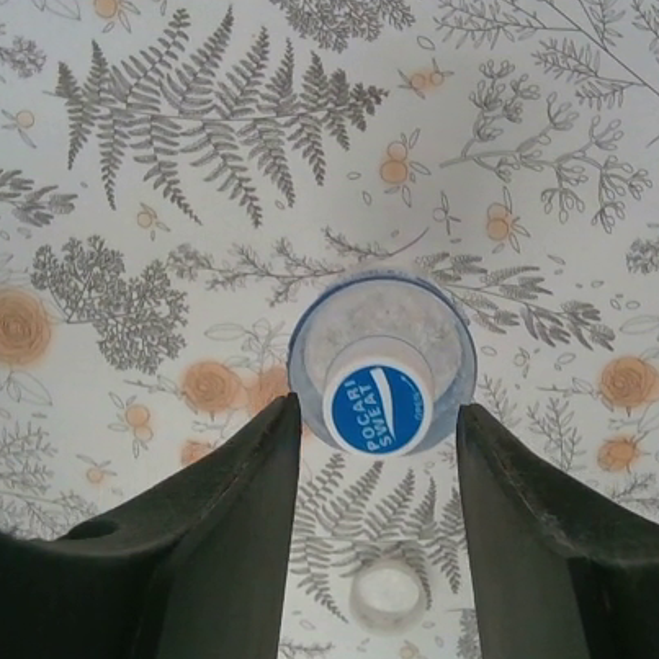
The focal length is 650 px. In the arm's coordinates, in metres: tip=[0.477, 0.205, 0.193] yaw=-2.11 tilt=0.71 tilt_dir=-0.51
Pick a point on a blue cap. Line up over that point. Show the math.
Blue cap: pixel (381, 403)
Going straight down, the gripper lands at: (381, 391)
Offset right in the image ≈ 0.000 m
Offset up in the image ≈ -0.004 m
Image right, in the arm's axes = (cos(yaw), sin(yaw)) = (cos(-2.11), sin(-2.11)) = (-0.513, -0.858)
Image up, in the arm's axes = (-sin(yaw), cos(yaw)) = (0.858, -0.513)
Move = offset right * image right + offset up * image up = 0.000 * (-0.513, -0.858) + (-0.004) * (0.858, -0.513) = (-0.003, 0.002) m
New position = tip + move = (0.477, 0.205) + (-0.003, 0.002) = (0.474, 0.207) m
Distance to move = sqrt((-0.003)^2 + 0.002^2) = 0.004 m
Already lined up (within 0.02 m)? 0.004 < 0.02, so yes
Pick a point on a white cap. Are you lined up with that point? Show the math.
White cap: pixel (388, 592)
Going straight down, the gripper lands at: (381, 391)
Offset right in the image ≈ -0.001 m
Offset up in the image ≈ -0.157 m
Image right, in the arm's axes = (cos(yaw), sin(yaw)) = (cos(-2.11), sin(-2.11)) = (-0.513, -0.858)
Image up, in the arm's axes = (-sin(yaw), cos(yaw)) = (0.858, -0.513)
Move = offset right * image right + offset up * image up = -0.001 * (-0.513, -0.858) + (-0.157) * (0.858, -0.513) = (-0.134, 0.081) m
New position = tip + move = (0.477, 0.205) + (-0.134, 0.081) = (0.343, 0.286) m
Distance to move = sqrt((-0.134)^2 + 0.081^2) = 0.157 m
Lined up (within 0.02 m)? 0.157 >= 0.02, so no
